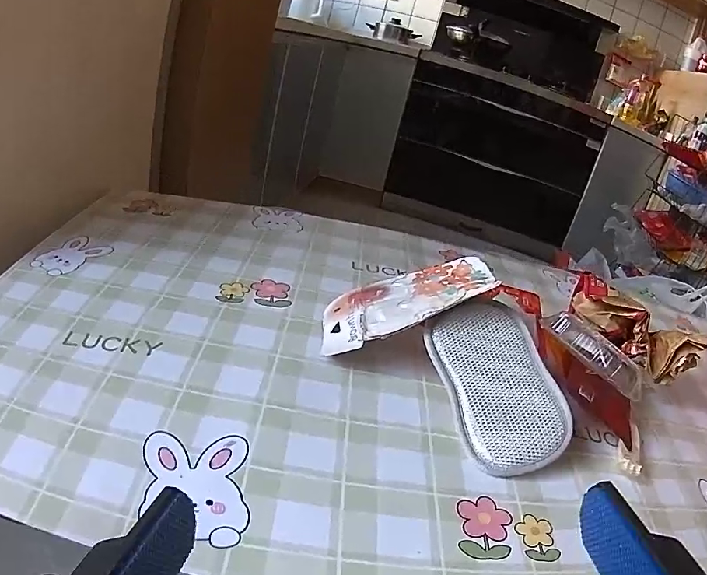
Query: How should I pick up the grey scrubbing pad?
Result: Pinch it across its narrow middle and lift gently, since a packet is resting on its top end.
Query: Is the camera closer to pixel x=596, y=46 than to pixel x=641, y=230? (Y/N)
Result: N
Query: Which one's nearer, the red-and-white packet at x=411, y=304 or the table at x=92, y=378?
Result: table
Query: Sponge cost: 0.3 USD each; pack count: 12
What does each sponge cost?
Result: Each sponge costs 0.3 USD.
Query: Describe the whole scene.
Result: A table with a green and white checked cover, printed with rabbits and flowers, fills the foreground, with a grey pad, a floral packet and red and gold wrappers on its right side. Behind it is a kitchen with grey cabinets, a black stove and some metal cookware. Two blue-padded gripper fingers show at the bottom edge.
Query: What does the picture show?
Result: A kitchen table with a rabbit-patterned checked cover, holding a grey textured pad, a floral packet and some crumpled wrappers.
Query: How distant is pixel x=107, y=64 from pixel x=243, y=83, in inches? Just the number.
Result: 15.7
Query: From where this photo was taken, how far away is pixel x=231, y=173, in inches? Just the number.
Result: 41.9
